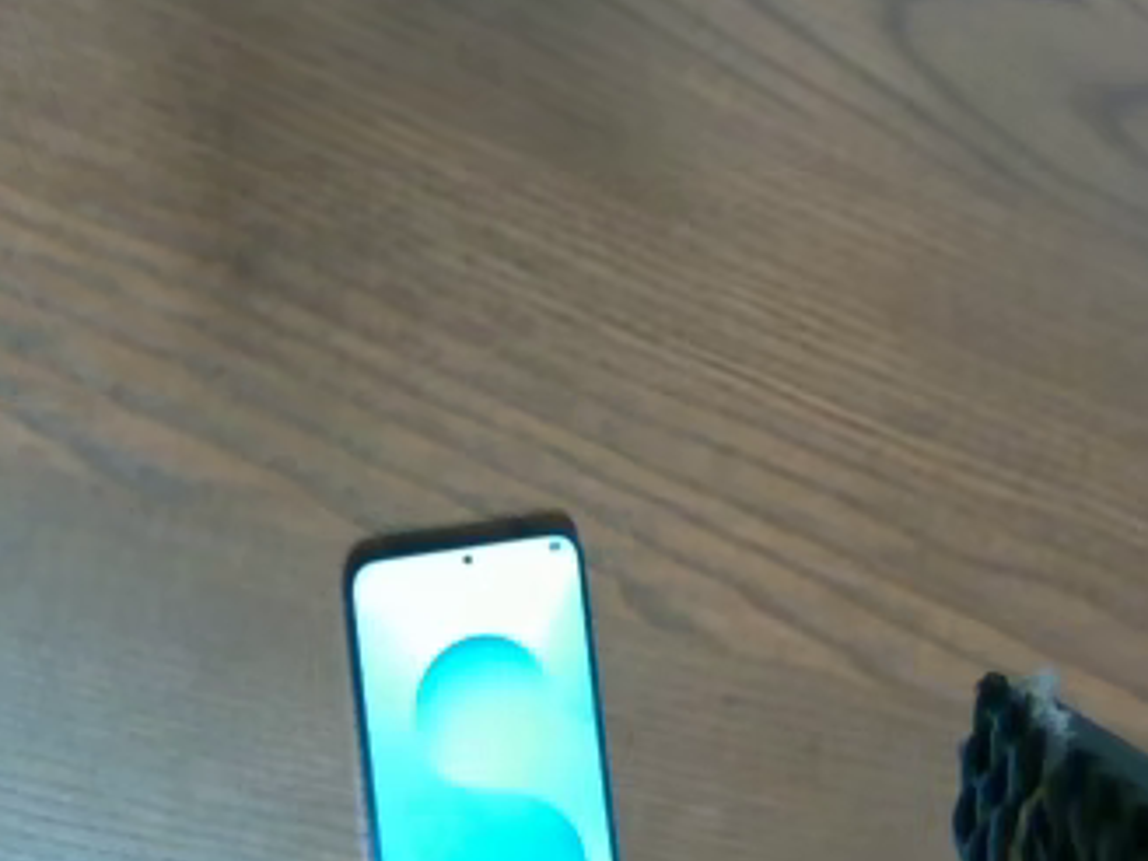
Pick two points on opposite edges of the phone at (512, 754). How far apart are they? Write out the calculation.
Real size ≈ 7.3 cm
Opposite edges: (366, 769), (602, 746)
Size in pixels = √((602 - 366)² + (769 - 746)²) = 237 px
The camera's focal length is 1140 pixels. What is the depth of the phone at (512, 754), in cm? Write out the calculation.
Depth = focal length × real size / size in pixels = 1140 × 7.3 / 237 = 35.1 cm
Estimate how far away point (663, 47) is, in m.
0.39
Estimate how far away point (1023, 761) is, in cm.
9.5
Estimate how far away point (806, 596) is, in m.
0.39
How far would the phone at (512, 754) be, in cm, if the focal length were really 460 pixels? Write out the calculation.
Depth = focal length × real size / size in pixels = 460 × 7.3 / 237 = 14.2 cm
